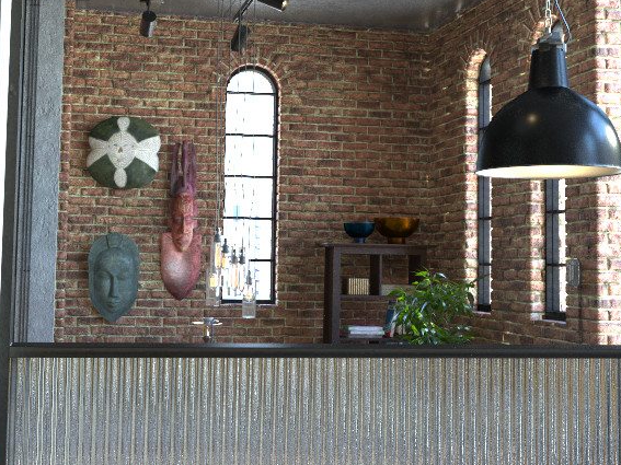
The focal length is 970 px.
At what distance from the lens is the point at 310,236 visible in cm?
714

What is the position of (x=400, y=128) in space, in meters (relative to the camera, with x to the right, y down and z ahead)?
(0.67, -0.79, 7.35)

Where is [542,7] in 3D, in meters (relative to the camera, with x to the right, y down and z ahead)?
(1.34, -1.31, 5.69)

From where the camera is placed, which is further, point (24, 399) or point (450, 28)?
point (450, 28)

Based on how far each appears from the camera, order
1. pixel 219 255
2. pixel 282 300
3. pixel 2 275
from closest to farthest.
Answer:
pixel 2 275, pixel 219 255, pixel 282 300

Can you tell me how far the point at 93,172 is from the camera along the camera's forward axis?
667 cm

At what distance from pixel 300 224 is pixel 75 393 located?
6200 millimetres

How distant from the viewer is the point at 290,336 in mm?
7099

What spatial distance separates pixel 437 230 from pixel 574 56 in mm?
2111

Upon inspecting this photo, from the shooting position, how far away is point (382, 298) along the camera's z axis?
728cm

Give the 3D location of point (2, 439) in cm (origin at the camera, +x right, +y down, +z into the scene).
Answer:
(-29, 20, 90)

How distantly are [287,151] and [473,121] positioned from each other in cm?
135

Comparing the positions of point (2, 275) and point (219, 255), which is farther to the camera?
point (219, 255)

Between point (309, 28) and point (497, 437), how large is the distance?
639 cm

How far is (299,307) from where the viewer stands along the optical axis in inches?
280

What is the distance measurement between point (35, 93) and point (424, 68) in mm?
3293

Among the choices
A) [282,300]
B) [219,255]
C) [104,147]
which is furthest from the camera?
[282,300]

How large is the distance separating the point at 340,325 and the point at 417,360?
619 centimetres

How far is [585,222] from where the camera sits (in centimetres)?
523

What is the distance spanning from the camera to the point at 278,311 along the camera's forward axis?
707 centimetres

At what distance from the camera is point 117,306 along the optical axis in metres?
6.70

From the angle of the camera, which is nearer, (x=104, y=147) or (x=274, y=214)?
(x=104, y=147)

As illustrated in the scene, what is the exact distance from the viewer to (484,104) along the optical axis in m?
6.77
